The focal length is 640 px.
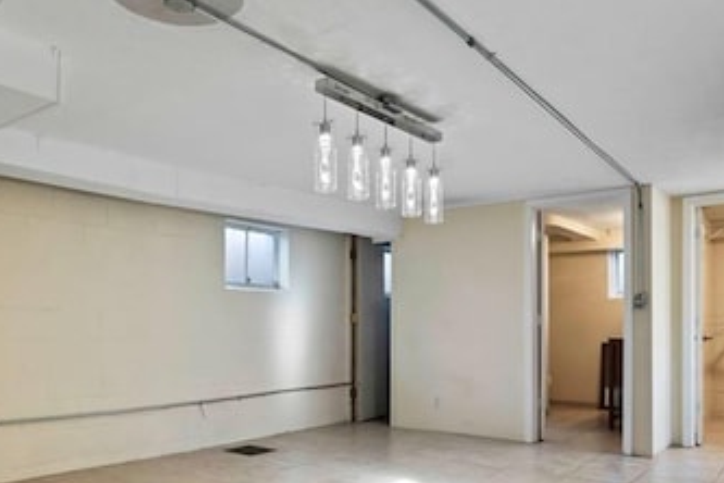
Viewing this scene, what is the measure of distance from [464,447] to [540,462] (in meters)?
0.82

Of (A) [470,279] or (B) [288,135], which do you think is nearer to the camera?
(B) [288,135]

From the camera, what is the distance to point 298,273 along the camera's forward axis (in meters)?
7.16

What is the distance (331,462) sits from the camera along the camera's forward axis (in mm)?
5320

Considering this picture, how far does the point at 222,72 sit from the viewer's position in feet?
10.7

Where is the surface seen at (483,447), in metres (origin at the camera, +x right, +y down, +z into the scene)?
(1.15, 1.99, 6.06)

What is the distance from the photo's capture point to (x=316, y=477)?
15.6 feet

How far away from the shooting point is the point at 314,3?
2.59 m

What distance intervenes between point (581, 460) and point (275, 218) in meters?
3.52

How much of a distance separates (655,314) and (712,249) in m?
3.46

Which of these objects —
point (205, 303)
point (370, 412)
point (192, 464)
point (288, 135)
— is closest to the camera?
point (288, 135)

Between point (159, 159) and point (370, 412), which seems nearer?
point (159, 159)

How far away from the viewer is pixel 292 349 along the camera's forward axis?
6.95 metres

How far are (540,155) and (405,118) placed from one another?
1.63m

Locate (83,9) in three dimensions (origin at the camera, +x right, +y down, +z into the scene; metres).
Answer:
(-1.13, -0.92, 2.59)

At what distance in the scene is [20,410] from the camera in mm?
4480

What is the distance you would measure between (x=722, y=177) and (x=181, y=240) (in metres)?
4.77

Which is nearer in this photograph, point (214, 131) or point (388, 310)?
point (214, 131)

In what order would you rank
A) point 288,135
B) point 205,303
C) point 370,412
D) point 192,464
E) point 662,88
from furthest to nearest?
point 370,412
point 205,303
point 192,464
point 288,135
point 662,88

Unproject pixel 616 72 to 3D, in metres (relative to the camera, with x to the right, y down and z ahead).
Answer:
(1.23, -0.80, 3.41)

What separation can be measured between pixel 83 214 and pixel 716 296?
788 centimetres

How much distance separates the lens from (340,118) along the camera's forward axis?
157 inches

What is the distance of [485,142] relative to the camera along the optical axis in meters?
4.65
